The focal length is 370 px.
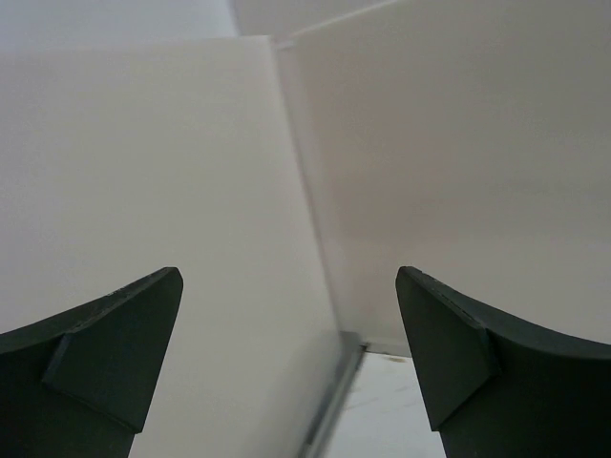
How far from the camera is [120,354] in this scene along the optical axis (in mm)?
103

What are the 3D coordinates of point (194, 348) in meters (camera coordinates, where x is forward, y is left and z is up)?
(0.378, 0.106, -0.117)

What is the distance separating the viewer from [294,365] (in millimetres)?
545

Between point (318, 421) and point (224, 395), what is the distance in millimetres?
252

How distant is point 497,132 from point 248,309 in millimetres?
373

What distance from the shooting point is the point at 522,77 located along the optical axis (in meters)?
0.416

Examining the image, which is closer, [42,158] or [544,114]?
[42,158]

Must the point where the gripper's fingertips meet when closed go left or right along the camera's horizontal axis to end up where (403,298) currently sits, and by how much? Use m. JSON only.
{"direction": "right", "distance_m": 0.045}

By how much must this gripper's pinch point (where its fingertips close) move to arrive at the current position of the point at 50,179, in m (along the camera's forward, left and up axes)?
(0.126, 0.181, 0.057)

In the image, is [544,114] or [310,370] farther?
[310,370]

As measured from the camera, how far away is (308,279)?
58.6cm

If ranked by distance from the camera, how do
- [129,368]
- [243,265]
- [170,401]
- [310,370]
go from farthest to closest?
[310,370] → [243,265] → [170,401] → [129,368]

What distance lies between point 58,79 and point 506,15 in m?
0.447

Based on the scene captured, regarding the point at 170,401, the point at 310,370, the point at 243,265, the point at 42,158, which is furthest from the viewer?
the point at 310,370

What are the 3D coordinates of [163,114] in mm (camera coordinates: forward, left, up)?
(360, 131, 116)

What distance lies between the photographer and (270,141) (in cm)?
50.7

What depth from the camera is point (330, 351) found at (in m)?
0.647

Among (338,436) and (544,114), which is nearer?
(544,114)

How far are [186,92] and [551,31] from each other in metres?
0.390

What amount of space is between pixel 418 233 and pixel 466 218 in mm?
74

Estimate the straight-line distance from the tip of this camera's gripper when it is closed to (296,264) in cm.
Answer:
40.4

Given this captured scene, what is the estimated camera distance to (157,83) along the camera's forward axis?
1.170 ft

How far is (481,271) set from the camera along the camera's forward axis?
54.5 cm

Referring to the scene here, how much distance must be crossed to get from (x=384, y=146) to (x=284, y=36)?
0.709 ft

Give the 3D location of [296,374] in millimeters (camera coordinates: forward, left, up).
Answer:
(551, 3, -208)

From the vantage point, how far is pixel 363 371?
0.656 metres

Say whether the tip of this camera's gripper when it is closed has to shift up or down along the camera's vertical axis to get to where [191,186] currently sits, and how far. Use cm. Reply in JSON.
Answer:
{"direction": "up", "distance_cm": 6.6}
